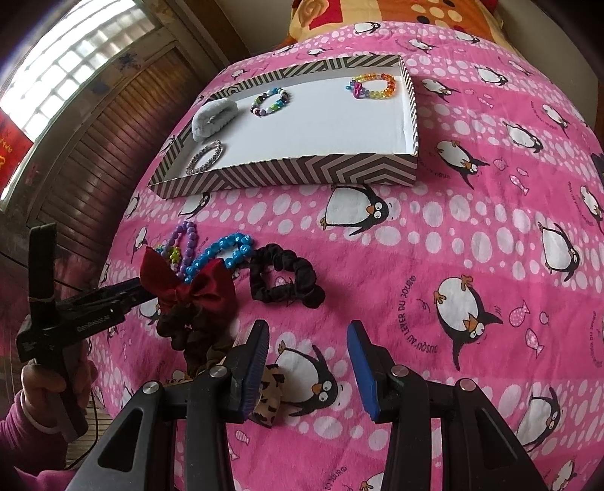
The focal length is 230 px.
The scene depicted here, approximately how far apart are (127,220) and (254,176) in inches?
11.64

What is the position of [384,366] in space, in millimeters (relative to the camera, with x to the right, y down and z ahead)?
(30, 38, 79)

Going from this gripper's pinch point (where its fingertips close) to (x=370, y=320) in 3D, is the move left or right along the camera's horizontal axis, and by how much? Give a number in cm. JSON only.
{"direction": "right", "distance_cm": 4.2}

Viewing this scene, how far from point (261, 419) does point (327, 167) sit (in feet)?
0.613

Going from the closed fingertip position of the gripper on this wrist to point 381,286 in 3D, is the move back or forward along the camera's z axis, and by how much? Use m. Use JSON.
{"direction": "forward", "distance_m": 0.019}

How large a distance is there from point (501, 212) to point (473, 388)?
0.486ft

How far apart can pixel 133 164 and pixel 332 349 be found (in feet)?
2.009

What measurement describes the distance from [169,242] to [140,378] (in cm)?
16.2

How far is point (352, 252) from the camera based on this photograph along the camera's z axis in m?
0.164

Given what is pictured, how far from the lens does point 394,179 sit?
0.161 meters

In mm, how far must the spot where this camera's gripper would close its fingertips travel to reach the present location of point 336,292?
41

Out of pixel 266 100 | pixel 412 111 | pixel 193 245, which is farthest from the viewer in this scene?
pixel 266 100

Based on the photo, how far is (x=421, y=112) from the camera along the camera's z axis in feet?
0.621

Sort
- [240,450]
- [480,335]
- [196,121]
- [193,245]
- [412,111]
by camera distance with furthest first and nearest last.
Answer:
[196,121] > [193,245] > [412,111] > [240,450] > [480,335]

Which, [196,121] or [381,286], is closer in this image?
[381,286]

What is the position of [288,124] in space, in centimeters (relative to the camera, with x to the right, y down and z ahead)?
(-1.9, -17.4, 24.4)

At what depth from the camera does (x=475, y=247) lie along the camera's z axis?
13.3cm

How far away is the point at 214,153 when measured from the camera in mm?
261

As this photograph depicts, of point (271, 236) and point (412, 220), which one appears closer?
point (412, 220)

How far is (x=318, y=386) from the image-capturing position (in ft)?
0.457

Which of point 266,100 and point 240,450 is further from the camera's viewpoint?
point 266,100

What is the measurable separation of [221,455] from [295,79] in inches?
16.10

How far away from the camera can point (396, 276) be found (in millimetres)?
148

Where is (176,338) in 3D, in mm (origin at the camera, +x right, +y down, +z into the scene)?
(-99, 55, 155)

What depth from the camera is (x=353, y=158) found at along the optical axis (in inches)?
5.92

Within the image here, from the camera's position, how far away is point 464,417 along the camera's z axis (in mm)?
49

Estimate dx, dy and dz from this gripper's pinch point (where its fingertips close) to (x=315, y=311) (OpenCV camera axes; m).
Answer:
(0.006, -0.006, 0.029)
